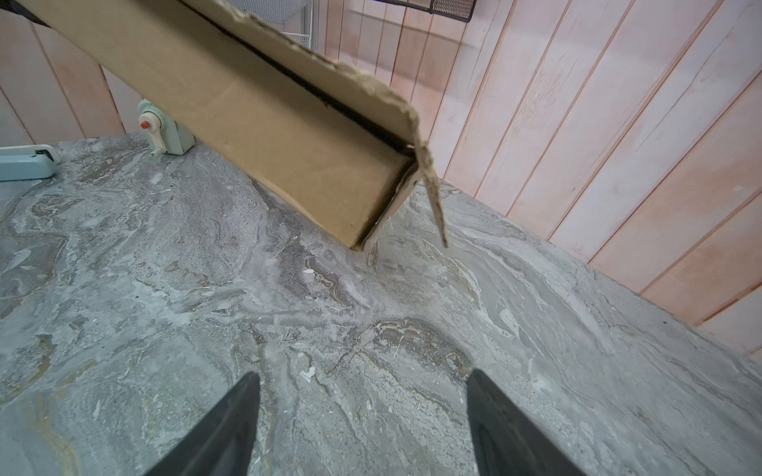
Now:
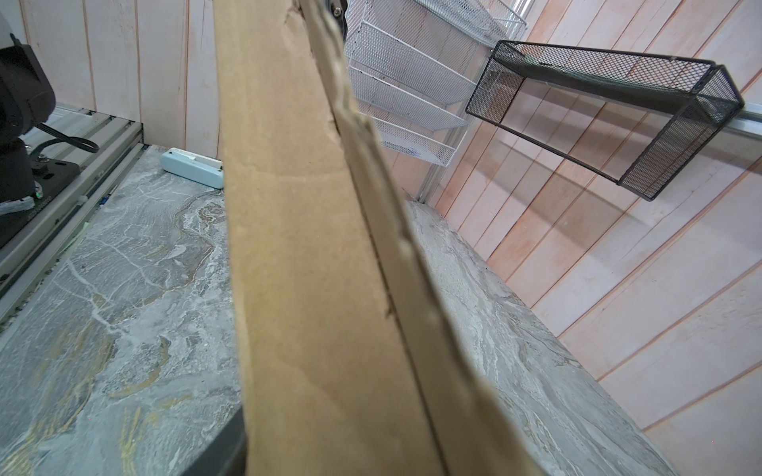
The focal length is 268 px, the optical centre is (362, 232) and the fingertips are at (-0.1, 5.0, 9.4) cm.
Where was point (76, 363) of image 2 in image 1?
out of view
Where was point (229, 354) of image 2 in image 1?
[124, 315]
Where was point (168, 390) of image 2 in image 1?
[66, 369]
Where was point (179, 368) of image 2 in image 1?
[71, 349]
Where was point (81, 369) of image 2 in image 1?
out of view
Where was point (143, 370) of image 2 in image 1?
[29, 367]
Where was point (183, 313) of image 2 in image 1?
[55, 307]
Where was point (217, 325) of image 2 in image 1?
[102, 300]
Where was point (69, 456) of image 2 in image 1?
out of view
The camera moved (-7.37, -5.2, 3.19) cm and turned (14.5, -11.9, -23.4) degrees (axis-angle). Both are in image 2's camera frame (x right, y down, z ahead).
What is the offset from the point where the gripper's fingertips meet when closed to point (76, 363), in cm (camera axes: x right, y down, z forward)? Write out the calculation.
Same point in image 1: out of view, so can't triangulate
Estimated depth ≈ 20.9 cm
Right of the camera ≈ -22.3 cm
Down from the camera ≈ 9.7 cm
From the fingertips = (right, down, depth) - fingertips = (-22.3, 9.7, 20.9) - (-0.1, 5.0, 9.4) = (-22.2, 4.7, 11.5) cm
Would the fingertips close on that exact spot? no
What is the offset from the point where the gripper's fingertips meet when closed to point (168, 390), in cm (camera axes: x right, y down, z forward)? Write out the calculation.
Same point in image 1: (66, 369)
Lens distortion: small
With the camera's turn undone = (66, 369) rotated by (-14.5, 11.9, 23.4) degrees = (109, 312)
Parallax in y = 312 - 390 = -78 px
Pixels from centre = 312 - 232 = 80 px
Depth = (focal length * move down - pixels from centre * move ahead) / parallax = (268 * (-5.2) - 80 * 3.19) / (-78) = (-1393.6 - 255.2) / (-78) = -1648.8 / (-78) = 21.1 cm
Right of the camera ≈ -15.3 cm
Down from the camera ≈ 11.7 cm
From the fingertips = (right, down, depth) - fingertips = (-15.3, 11.7, 21.1) - (-0.1, 5.0, 9.4) = (-15.2, 6.7, 11.7) cm
Would the fingertips close on that exact spot? no
